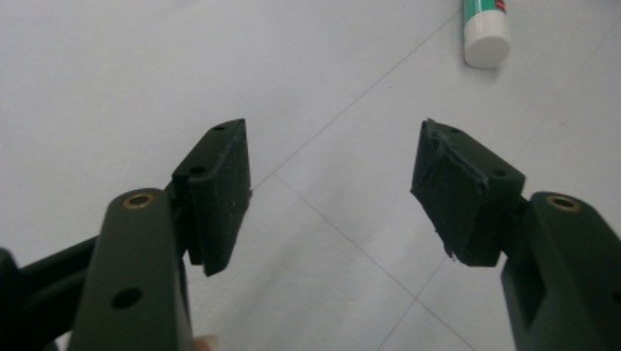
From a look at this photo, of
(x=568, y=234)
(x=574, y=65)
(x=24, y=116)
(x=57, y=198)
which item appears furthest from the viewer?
(x=574, y=65)

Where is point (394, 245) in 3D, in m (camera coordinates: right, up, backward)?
(0.040, -0.034, -0.153)

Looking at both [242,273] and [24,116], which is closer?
[242,273]

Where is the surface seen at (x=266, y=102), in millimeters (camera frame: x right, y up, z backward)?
(-27, 45, -195)

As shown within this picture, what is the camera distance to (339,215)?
0.527 ft

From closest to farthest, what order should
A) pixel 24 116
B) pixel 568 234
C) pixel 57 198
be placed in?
pixel 568 234
pixel 57 198
pixel 24 116

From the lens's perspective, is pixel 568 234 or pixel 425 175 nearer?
pixel 568 234

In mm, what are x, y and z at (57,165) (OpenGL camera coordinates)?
(-137, 6, -171)

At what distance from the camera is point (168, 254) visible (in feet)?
0.20

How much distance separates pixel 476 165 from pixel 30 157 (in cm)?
21.7

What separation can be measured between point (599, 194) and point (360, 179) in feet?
0.42

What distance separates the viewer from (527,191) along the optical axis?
0.17 meters

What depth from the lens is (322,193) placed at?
0.544 ft

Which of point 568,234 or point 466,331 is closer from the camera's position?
point 568,234

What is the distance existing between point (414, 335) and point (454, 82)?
15.3 centimetres

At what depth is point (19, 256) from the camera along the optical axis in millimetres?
148

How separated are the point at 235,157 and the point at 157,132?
10.8cm

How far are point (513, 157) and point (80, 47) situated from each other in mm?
284

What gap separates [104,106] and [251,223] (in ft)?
0.39

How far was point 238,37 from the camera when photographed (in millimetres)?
222

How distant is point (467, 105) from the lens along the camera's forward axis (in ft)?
0.64

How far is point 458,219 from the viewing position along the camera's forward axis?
0.287 ft

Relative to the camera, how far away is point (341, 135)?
18.3cm
